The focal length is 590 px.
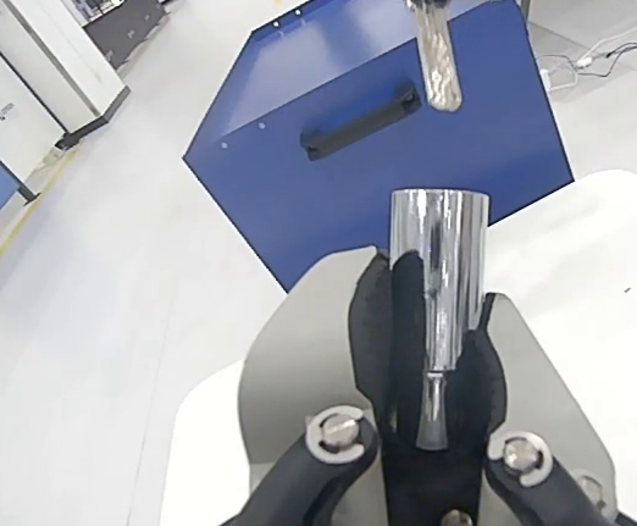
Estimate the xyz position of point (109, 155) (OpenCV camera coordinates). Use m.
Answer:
(-1.693, -0.872, 5.264)

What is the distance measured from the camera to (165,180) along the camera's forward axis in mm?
3822

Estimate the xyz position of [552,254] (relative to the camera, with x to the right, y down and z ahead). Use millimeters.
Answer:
(240, -10, 577)

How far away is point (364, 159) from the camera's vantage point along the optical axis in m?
0.691

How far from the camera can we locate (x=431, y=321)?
0.351 feet

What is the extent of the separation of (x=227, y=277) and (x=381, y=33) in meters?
1.749

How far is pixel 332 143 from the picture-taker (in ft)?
2.174

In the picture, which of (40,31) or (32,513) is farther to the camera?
(40,31)

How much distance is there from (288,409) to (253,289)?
2.129m

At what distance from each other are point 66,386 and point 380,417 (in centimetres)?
251.1

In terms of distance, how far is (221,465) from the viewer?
0.601 m

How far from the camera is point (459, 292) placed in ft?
0.354

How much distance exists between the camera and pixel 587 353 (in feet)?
1.495

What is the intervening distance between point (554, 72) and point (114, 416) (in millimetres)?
2128

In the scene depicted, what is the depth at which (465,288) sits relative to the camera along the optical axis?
10.9 centimetres

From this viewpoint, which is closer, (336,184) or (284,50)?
(336,184)

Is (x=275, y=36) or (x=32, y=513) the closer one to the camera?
(x=275, y=36)

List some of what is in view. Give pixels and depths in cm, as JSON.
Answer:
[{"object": "key", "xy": [436, 64], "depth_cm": 13.2}, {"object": "lock", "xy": [436, 265], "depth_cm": 11.0}]
